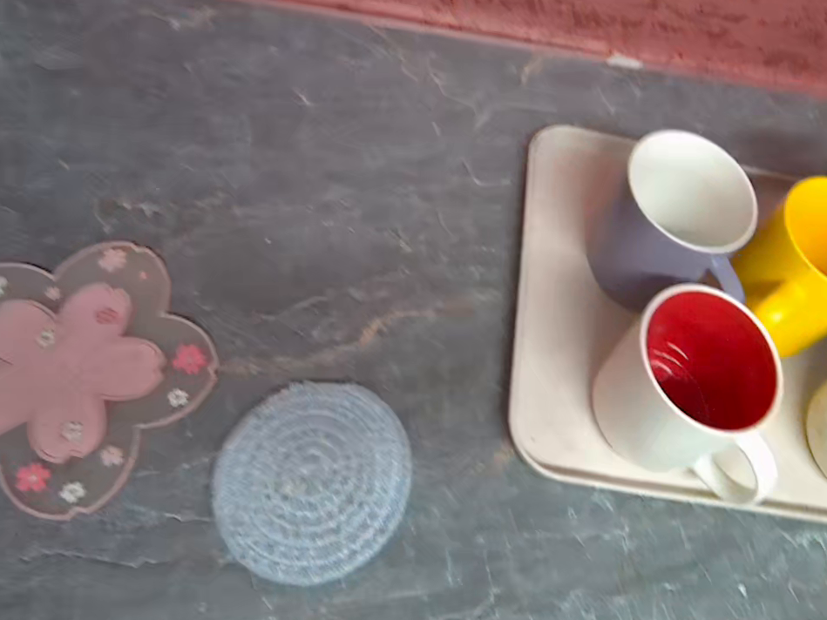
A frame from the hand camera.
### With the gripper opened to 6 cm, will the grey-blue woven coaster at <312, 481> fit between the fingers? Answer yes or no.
no

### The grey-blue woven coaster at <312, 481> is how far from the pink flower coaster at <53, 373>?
about 15.6 cm

